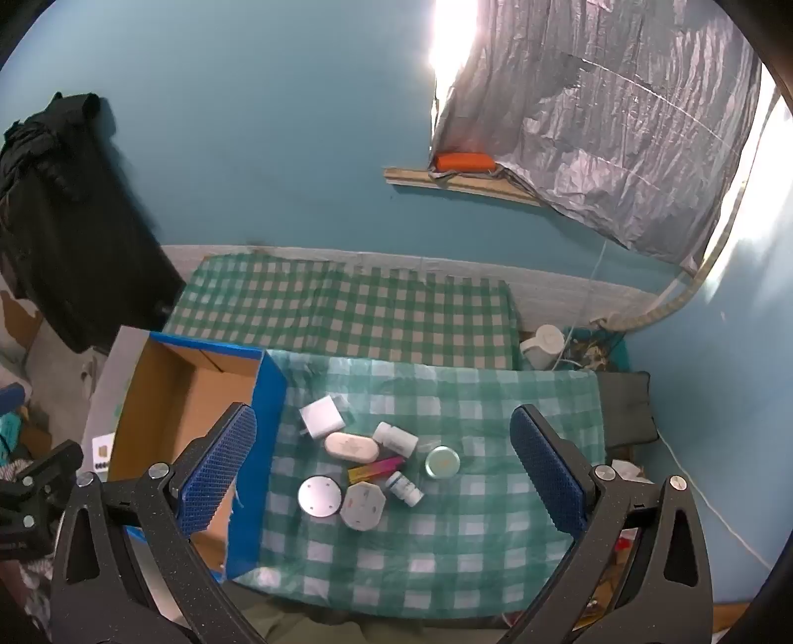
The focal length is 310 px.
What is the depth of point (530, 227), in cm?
78.4
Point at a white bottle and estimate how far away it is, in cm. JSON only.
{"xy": [395, 439], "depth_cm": 38.8}
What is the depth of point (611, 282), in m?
0.89
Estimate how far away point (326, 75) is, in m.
0.51
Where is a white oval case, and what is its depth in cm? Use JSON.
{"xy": [351, 447], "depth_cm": 38.5}
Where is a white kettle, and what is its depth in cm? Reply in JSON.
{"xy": [543, 347], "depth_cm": 98.1}
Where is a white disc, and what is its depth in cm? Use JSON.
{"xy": [320, 497], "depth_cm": 34.5}
